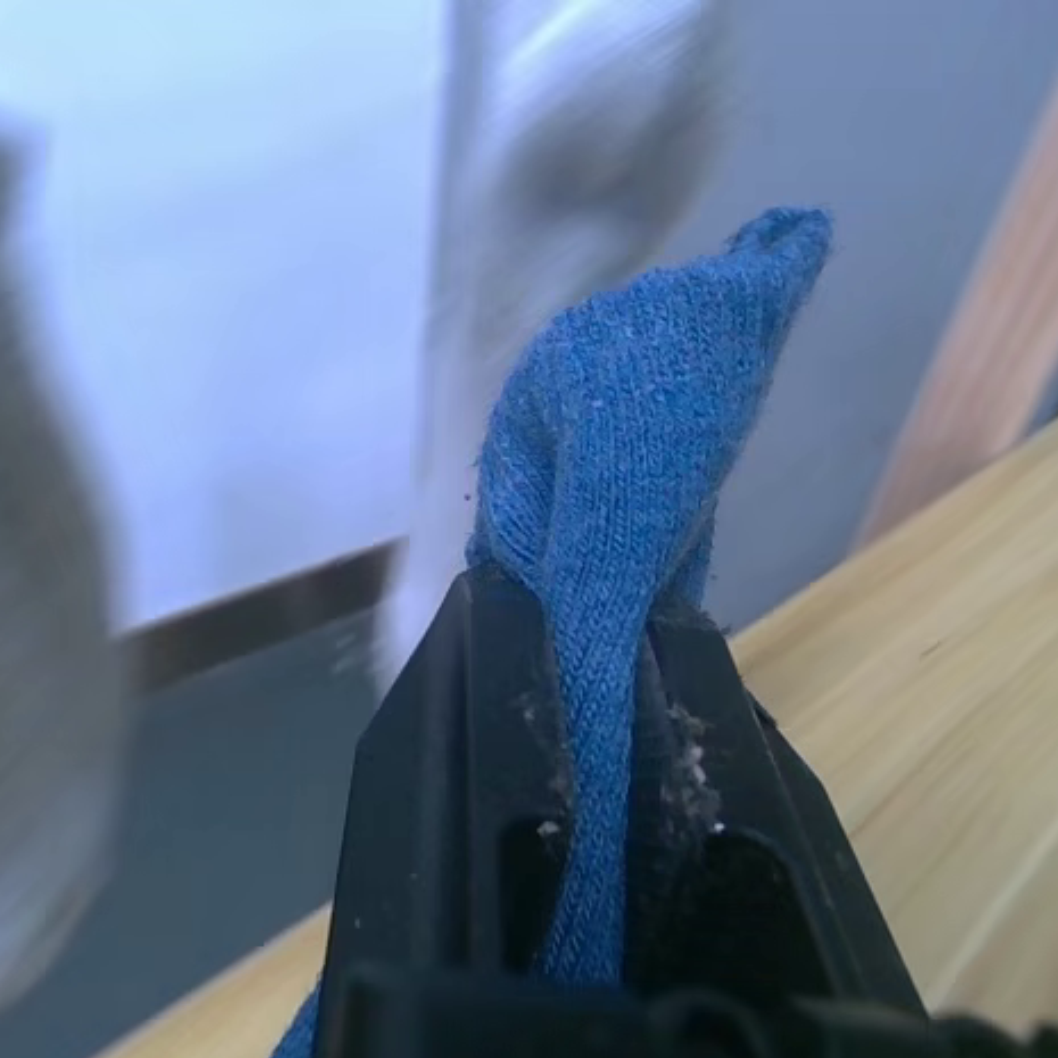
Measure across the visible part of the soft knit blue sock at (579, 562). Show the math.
Actual size ≈ 2.2 cm
Endpoints: (477, 533), (697, 597)
Size in pixels = √((697 - 477)² + (597 - 533)²) = 229 px
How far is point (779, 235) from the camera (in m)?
0.098
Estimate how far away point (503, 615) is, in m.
0.075
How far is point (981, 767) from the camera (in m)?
0.268
